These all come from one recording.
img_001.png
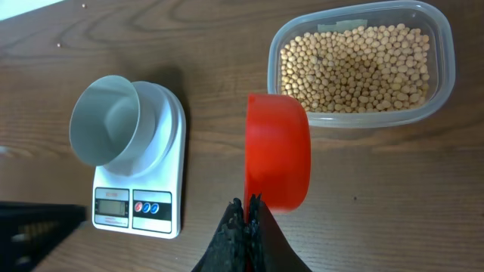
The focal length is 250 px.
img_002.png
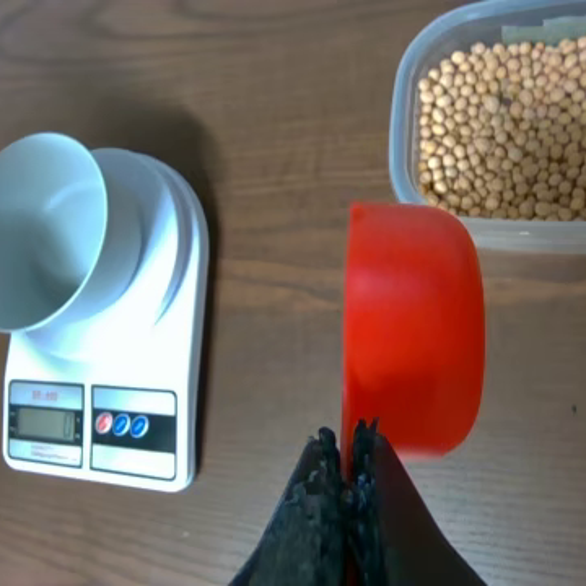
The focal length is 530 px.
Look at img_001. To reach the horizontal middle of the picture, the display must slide right.
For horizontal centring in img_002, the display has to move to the right.
